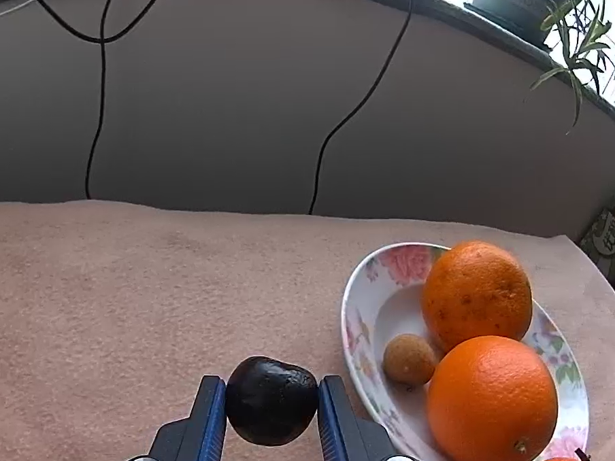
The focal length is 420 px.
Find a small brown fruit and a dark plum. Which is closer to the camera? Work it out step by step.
Small brown fruit: at (410, 361), depth ≈ 20.4 cm
Dark plum: at (272, 400), depth ≈ 11.1 cm
Comparison: 11.1 < 20.4
Closer to the camera: dark plum
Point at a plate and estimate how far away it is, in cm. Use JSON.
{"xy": [366, 305], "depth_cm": 22.5}
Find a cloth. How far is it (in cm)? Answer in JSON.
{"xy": [9, 346], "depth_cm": 17.5}
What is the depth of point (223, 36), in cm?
32.0
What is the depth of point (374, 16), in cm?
33.6
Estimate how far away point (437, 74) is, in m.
0.40
